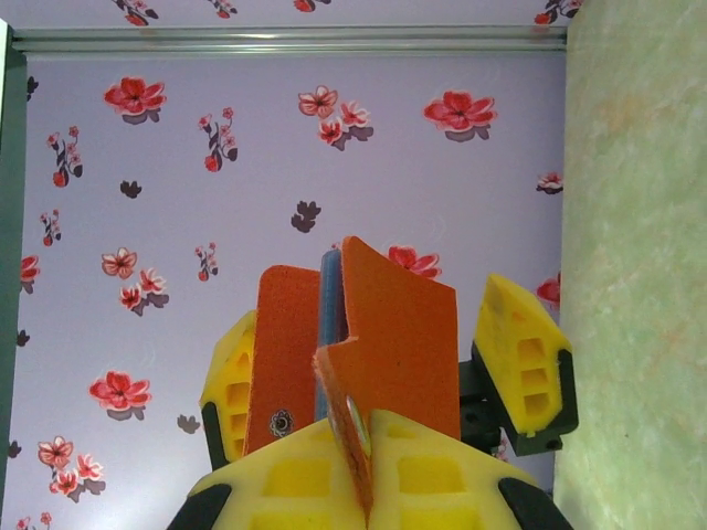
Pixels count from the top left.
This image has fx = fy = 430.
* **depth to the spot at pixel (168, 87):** 30.7in.
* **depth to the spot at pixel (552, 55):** 27.7in.
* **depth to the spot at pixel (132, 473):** 30.4in.
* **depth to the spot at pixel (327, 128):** 29.5in.
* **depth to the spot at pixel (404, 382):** 4.8in.
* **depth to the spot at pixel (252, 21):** 28.2in.
